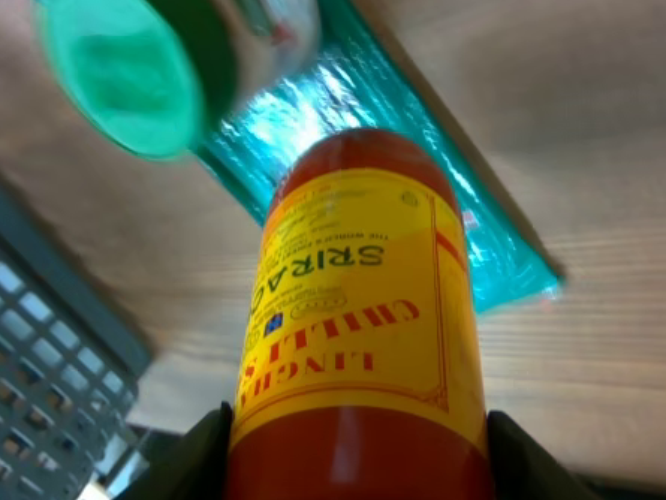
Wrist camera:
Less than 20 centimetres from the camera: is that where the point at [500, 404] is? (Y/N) N
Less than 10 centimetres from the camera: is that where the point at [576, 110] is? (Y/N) N
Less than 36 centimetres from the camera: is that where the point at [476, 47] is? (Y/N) Y
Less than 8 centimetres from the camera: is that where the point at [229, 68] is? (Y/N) N
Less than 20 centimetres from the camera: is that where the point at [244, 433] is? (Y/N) Y
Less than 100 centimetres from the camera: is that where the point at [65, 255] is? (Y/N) Y
